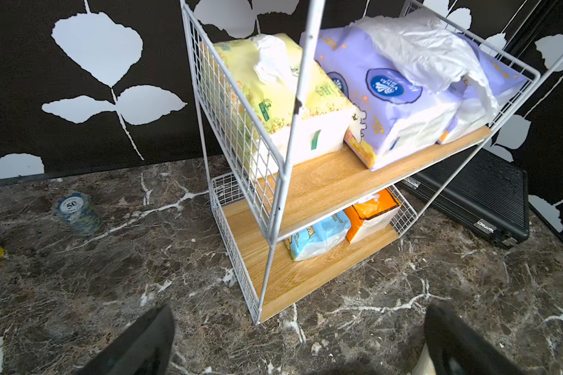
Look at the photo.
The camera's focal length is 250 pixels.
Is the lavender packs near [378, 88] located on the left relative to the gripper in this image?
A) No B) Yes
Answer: A
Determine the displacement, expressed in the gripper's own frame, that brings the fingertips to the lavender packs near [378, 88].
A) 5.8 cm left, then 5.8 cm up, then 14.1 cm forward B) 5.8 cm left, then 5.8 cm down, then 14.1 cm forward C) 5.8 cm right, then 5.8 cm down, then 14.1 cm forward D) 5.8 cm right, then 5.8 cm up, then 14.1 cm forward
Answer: D
